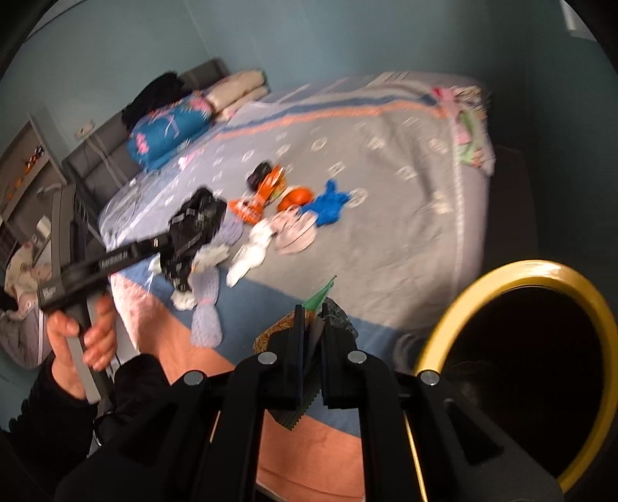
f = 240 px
Q1. Point to a green snack wrapper, then give the depth in inches.
A1. (318, 299), 5 inches

Q2. how much deeper in the frame is the spot at pixel (124, 285) than the spot at pixel (461, 224)
Round it.
A2. 8 inches.

